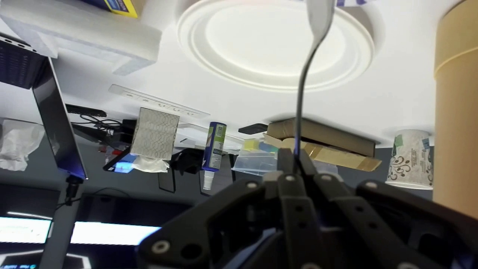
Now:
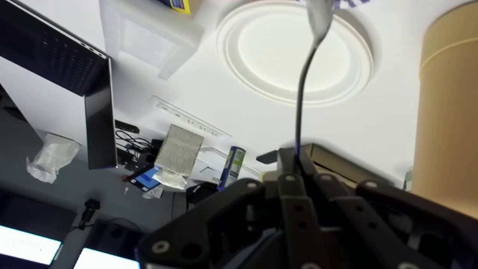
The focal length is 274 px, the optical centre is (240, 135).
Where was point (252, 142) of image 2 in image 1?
[233, 118]
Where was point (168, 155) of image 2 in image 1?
[143, 143]
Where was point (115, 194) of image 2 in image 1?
[96, 165]
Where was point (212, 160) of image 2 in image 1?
[191, 133]
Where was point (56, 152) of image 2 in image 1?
[20, 139]
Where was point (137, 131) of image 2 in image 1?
[104, 115]
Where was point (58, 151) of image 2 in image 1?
[22, 138]
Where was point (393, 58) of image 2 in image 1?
[397, 43]
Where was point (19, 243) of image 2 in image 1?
[8, 229]
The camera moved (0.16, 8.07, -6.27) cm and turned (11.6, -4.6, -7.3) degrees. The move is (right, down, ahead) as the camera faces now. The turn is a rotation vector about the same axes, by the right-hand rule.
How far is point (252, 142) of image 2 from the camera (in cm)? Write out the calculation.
Match in image 1: (233, 118)
Lens distortion: small
With the camera's turn undone = (233, 118) rotated by (-11.6, 4.6, 7.3) degrees = (254, 174)
Shift in y = 174 - 142 = 32 px
Pixels from centre = 174 - 135 = 39 px
Depth = (focal length * move down - pixels from centre * move ahead) / shift = (274 * 8.07 - 39 * (-6.27)) / 32 = (2211.18 - (-244.53)) / 32 = 2455.71 / 32 = 76.7 cm
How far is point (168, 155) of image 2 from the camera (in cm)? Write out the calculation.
Match in image 1: (143, 143)
Lens distortion: small
With the camera's turn undone = (143, 143) rotated by (-11.6, 4.6, 7.3) degrees = (162, 187)
Shift in y = 187 - 155 = 32 px
Pixels from centre = 187 - 135 = 52 px
Depth = (focal length * move down - pixels from centre * move ahead) / shift = (274 * 8.07 - 52 * (-6.27)) / 32 = (2211.18 - (-326.04)) / 32 = 2537.22 / 32 = 79.3 cm
